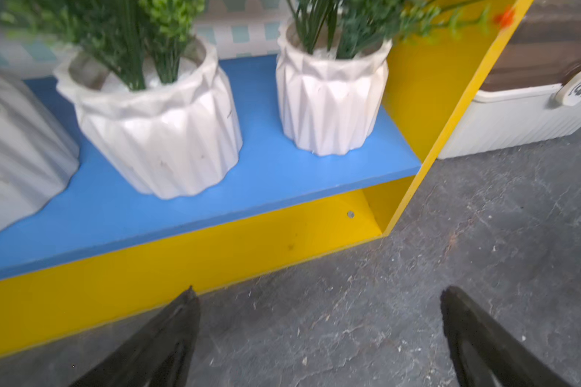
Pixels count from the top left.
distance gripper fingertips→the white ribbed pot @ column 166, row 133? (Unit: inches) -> ~5 in.
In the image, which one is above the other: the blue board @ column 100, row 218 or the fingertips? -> The blue board @ column 100, row 218.
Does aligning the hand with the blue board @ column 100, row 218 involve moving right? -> No.
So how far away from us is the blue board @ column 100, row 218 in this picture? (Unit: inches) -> ~7 in.
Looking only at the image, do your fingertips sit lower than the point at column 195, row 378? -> No.
